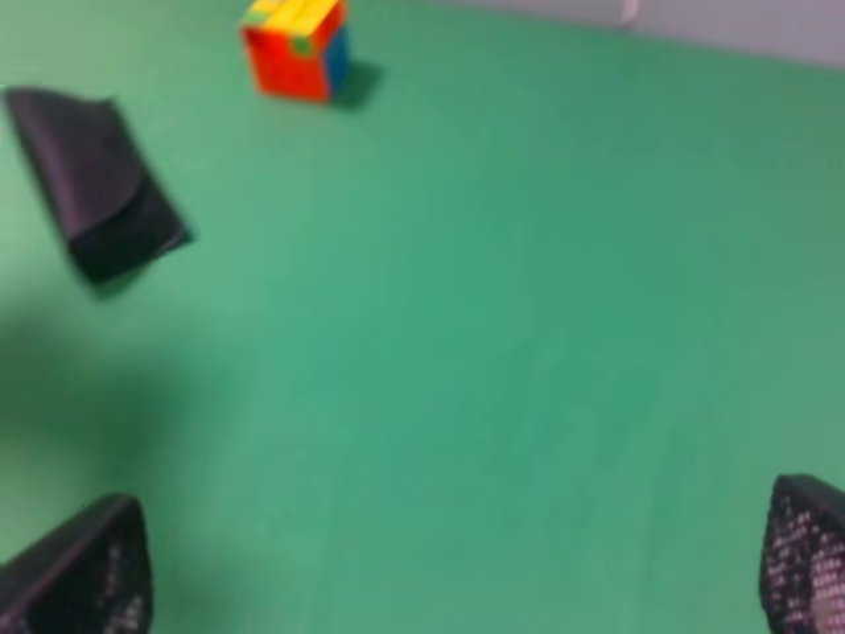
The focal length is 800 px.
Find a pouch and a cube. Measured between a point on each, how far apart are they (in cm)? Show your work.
Pouch: pixel (97, 185), depth ≈ 50.1 cm
Cube: pixel (296, 48), depth ≈ 57.0 cm
Difference across the image ≈ 15.6 cm
Depth difference = 57.0 - 50.1 = 6.9 cm
Total distance = √(difference across the image² + depth difference²) = √(15.6² + 6.9²) = 17.1 cm
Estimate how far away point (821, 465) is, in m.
0.398
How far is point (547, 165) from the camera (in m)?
0.548
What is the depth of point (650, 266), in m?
0.487
